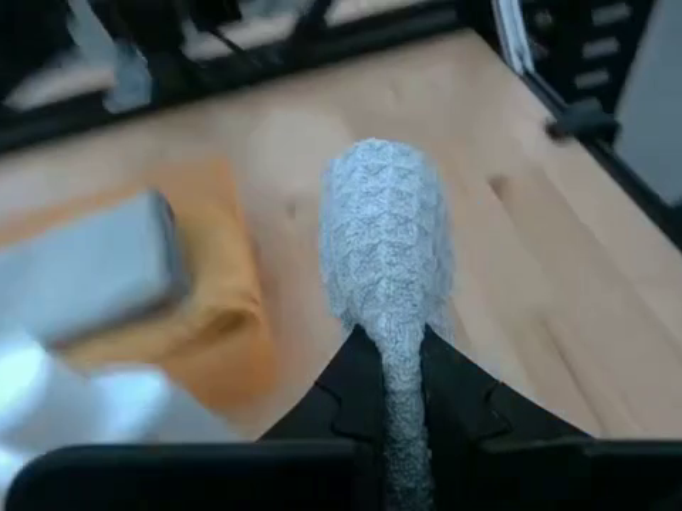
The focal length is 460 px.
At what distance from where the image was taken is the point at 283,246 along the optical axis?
377 millimetres

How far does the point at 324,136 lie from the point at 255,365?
0.252 metres

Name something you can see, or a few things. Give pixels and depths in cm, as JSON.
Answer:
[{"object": "cloth", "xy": [387, 263], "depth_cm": 9.5}]

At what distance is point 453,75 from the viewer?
492 mm

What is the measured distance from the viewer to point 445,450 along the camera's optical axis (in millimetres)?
70

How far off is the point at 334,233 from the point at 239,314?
0.206m

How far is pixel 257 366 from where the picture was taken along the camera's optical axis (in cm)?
29.8

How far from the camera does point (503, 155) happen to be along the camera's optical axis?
0.401 m

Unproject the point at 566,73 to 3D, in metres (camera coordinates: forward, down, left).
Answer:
(0.606, -0.242, -0.299)

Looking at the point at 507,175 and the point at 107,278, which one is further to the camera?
the point at 507,175

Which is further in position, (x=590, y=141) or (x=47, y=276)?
(x=590, y=141)

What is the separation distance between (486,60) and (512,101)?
0.268 ft

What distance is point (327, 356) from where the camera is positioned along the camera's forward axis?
30.8cm

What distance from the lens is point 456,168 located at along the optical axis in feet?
1.314

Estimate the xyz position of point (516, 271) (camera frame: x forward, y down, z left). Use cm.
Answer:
(32.5, 1.2, -12.5)

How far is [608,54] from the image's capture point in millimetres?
595

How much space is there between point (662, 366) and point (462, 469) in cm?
27.0

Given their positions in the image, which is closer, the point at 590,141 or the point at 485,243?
the point at 485,243
